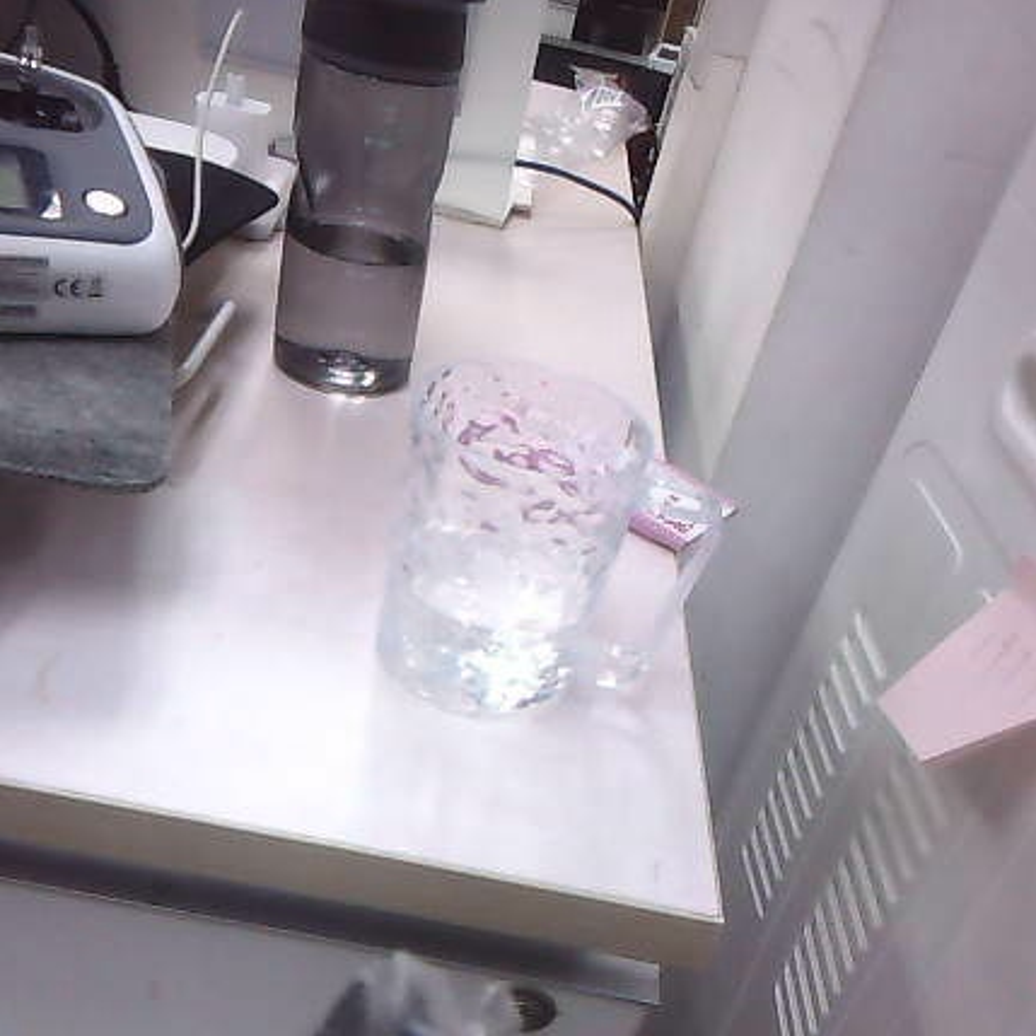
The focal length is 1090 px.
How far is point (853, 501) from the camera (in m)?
0.573
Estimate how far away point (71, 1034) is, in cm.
40.7
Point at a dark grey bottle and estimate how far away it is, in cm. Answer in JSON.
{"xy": [382, 56], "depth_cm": 45.8}
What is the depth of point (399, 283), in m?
0.526
